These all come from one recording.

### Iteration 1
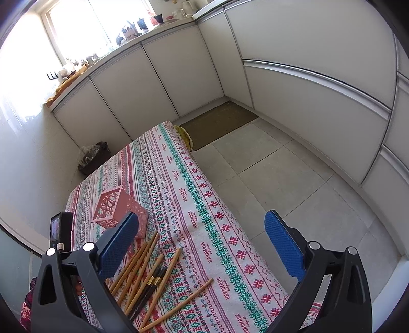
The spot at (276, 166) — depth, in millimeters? 677 millimetres
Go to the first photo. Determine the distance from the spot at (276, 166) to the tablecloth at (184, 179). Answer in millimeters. 490 millimetres
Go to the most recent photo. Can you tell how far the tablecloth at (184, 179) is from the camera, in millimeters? 380 millimetres

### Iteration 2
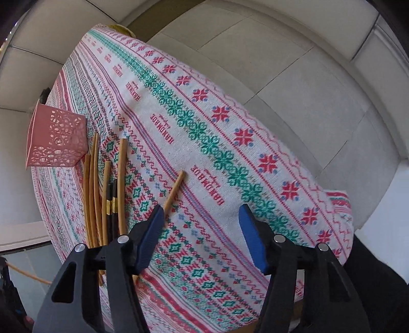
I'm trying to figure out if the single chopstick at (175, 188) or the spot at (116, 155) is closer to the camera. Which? The single chopstick at (175, 188)

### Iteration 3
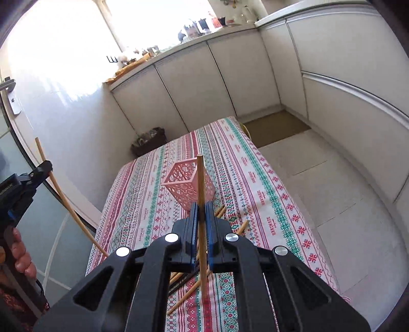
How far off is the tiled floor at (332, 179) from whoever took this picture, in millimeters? 553 millimetres

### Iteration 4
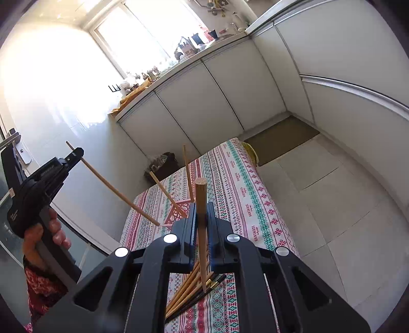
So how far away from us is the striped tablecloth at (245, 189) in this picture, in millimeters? 433 millimetres

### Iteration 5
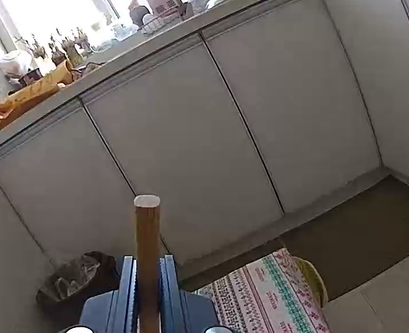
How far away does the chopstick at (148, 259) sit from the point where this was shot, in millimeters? 97 millimetres
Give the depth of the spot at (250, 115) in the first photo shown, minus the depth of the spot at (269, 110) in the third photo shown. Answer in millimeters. -171 millimetres
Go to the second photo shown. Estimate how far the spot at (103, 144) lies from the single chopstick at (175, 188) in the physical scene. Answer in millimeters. 119 millimetres

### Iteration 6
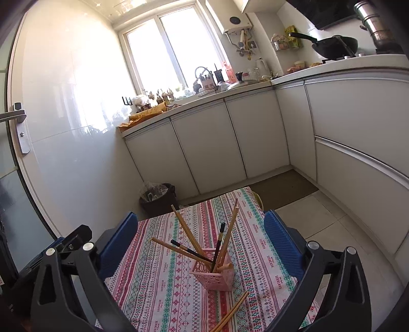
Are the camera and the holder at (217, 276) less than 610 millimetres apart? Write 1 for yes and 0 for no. 1
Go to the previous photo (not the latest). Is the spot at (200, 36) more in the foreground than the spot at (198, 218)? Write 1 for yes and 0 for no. 1
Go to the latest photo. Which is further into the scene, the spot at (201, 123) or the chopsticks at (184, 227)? The spot at (201, 123)
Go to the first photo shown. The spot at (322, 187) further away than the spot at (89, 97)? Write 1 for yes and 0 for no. 0
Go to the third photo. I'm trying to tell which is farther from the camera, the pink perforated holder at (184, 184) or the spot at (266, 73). The spot at (266, 73)
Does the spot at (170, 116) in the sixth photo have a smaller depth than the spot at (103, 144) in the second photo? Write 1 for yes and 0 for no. 0
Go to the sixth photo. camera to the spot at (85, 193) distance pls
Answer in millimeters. 586 millimetres
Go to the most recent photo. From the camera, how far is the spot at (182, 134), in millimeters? 1115 millimetres
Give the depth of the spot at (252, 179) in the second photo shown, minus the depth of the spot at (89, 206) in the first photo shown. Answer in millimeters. -336 millimetres
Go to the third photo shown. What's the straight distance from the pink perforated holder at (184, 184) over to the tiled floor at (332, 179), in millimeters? 700 millimetres
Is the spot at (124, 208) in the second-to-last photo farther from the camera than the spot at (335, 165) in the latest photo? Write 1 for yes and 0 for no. 1
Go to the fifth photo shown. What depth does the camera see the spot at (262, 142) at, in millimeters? 1089 millimetres
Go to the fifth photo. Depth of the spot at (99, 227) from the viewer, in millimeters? 1115 millimetres
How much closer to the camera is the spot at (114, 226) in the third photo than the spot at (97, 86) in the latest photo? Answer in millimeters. 412 millimetres
